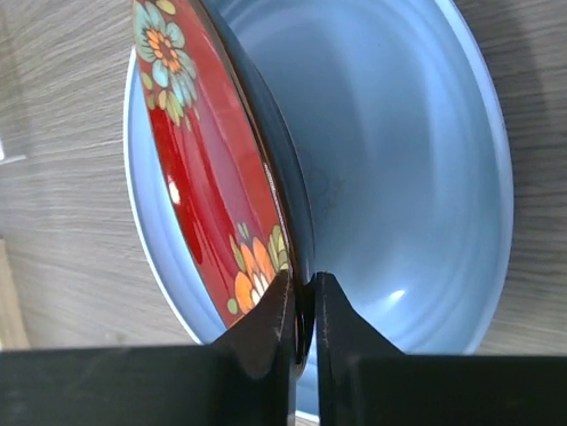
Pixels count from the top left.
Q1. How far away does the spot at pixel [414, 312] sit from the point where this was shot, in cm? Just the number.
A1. 16.2

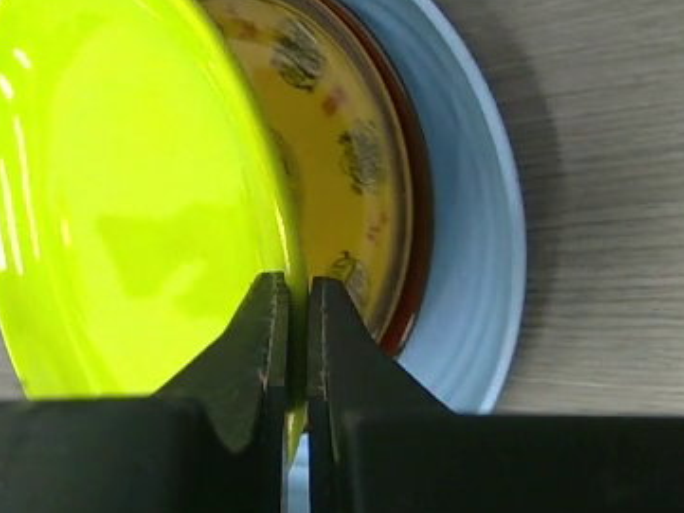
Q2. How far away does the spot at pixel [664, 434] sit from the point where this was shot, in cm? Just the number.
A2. 3.5

